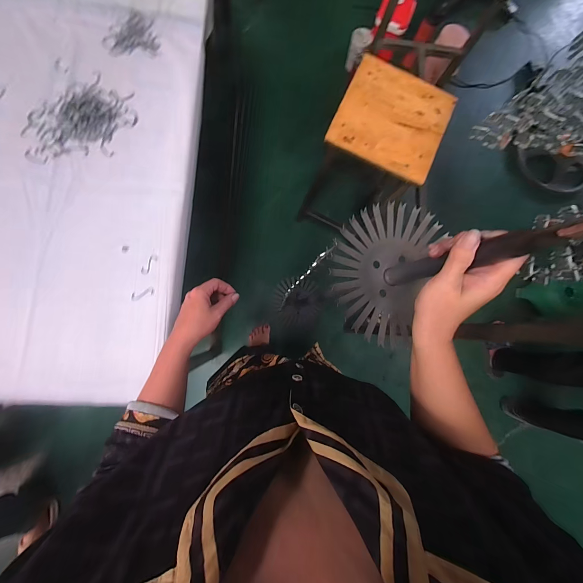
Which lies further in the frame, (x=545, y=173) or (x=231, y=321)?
(x=545, y=173)

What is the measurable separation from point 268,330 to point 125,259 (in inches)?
33.63

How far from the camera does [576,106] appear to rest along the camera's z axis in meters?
0.54

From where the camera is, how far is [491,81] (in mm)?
1936

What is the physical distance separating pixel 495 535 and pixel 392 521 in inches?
2.66

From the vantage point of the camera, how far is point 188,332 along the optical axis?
1.400 feet

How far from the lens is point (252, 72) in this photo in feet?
5.26

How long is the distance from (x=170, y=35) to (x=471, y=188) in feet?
5.41

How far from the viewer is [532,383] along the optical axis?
135.7 cm

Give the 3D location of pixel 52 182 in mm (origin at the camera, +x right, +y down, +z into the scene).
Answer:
(-441, -201, 535)

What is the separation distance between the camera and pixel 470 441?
0.32m

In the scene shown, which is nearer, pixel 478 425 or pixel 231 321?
pixel 478 425

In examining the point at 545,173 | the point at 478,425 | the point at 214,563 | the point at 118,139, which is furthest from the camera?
the point at 545,173

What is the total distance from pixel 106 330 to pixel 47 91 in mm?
481

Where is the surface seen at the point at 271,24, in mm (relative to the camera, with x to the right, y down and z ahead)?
(-107, -1418, 1541)

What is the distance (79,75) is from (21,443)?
1396 millimetres

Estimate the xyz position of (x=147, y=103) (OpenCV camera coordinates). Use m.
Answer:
(-0.286, -0.374, 0.576)

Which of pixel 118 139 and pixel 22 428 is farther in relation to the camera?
pixel 22 428

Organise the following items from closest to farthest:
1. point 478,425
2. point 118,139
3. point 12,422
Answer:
point 478,425
point 118,139
point 12,422

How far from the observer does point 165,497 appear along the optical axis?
226 mm

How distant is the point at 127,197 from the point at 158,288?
7.29 inches

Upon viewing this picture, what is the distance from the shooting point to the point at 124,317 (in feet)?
1.68

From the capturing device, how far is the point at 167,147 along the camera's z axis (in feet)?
1.86
